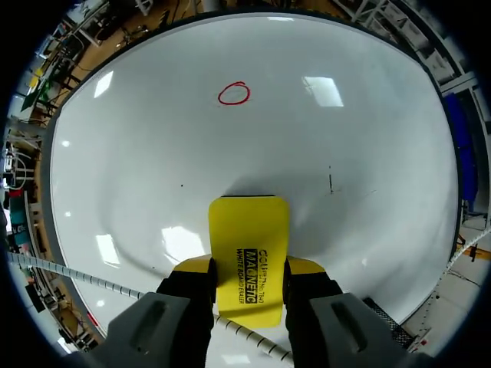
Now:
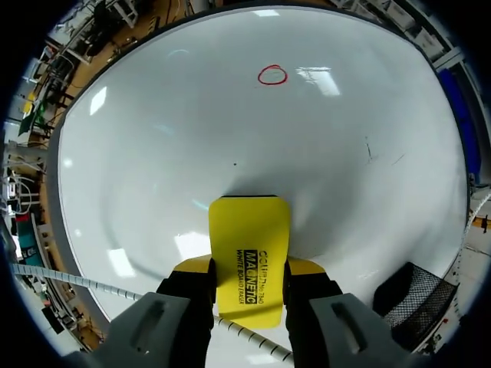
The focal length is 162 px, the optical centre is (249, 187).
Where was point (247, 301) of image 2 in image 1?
moved
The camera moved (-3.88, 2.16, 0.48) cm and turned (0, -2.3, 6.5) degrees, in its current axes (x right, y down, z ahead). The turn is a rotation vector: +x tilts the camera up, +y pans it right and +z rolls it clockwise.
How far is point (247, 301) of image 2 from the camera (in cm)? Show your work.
Match in image 1: it moved, so can't triangulate
Depth ~ 8.6 cm
